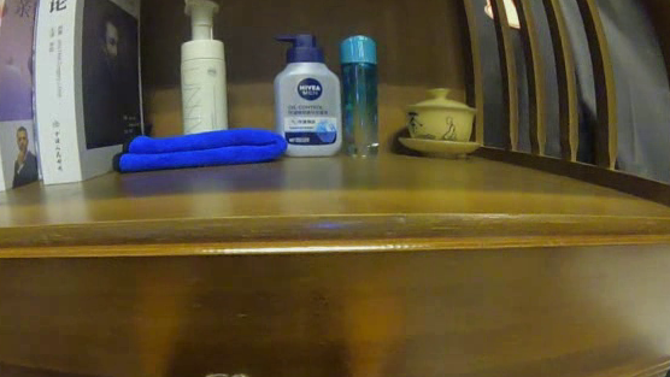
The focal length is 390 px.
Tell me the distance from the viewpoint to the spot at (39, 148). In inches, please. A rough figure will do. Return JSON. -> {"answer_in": 10}
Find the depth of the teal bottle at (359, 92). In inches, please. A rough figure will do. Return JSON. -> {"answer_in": 17}
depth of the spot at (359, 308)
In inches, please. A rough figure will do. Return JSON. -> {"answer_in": 4}
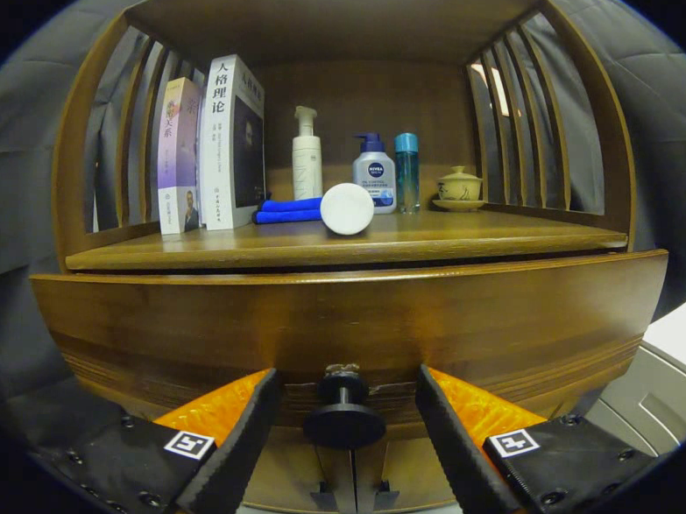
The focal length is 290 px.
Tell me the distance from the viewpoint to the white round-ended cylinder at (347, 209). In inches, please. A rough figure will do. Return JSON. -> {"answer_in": 8}
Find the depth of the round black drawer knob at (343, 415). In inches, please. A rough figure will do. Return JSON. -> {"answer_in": 4}
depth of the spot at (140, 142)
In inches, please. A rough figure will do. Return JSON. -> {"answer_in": 11}
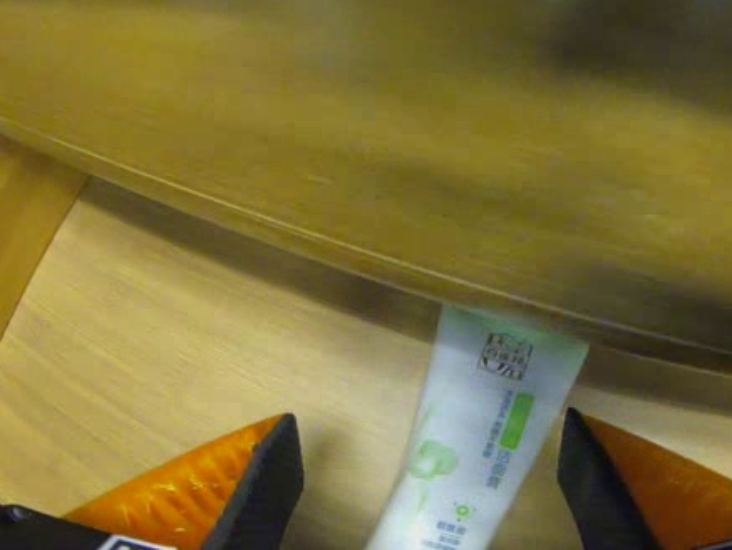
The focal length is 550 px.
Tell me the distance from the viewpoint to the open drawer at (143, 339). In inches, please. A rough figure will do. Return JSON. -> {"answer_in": 9}
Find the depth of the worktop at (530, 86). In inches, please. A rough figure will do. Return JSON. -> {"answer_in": 4}
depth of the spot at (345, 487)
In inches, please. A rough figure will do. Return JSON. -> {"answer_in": 7}
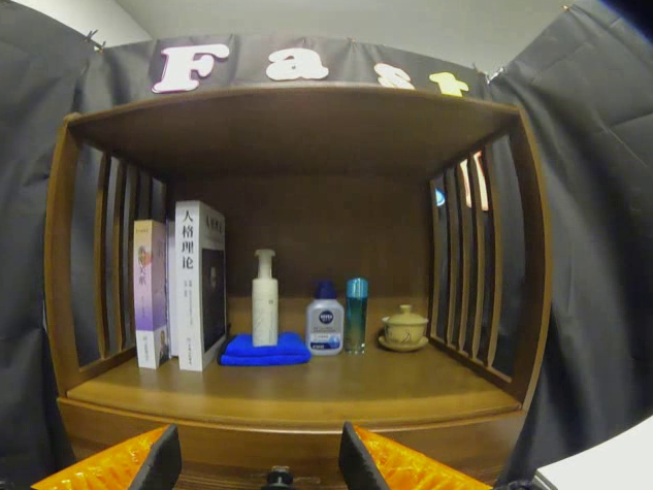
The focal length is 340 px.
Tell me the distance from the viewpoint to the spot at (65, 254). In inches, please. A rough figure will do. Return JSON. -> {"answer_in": 12}
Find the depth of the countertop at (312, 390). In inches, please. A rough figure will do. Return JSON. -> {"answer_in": 15}
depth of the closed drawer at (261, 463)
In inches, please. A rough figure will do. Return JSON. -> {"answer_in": 10}
